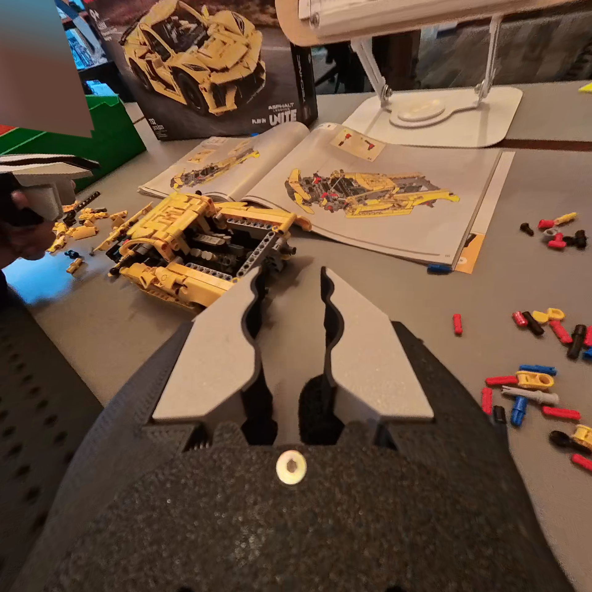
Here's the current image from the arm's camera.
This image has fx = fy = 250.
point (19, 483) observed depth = 16 cm
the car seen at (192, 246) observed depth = 25 cm
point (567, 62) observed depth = 170 cm
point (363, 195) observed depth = 29 cm
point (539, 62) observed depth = 179 cm
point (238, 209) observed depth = 25 cm
